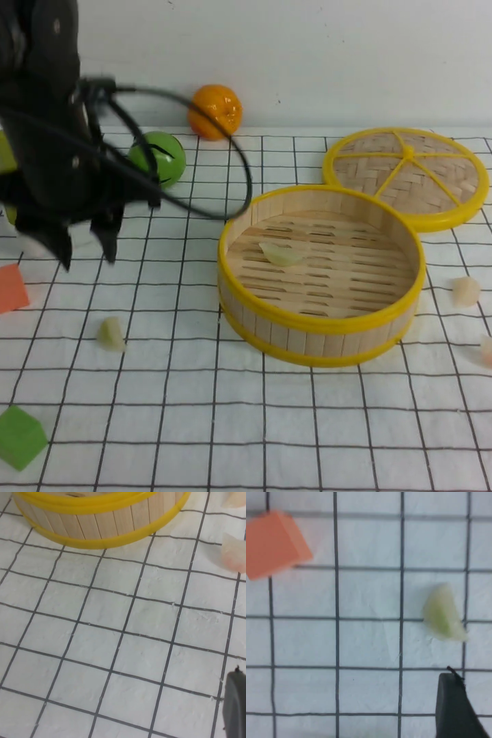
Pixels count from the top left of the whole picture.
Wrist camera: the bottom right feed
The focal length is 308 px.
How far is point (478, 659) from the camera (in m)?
0.240
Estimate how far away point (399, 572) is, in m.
0.228
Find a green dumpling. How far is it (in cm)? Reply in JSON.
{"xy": [442, 615], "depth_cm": 23.3}
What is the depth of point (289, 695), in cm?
23.6
